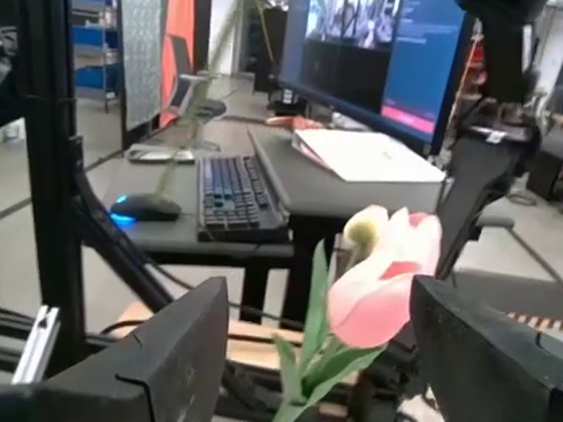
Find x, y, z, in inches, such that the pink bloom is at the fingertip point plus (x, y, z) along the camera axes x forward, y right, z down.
2.3, 0.9, 0.4
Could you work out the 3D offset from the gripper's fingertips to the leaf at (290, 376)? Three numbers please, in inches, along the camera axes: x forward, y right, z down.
4.6, -0.2, 2.4
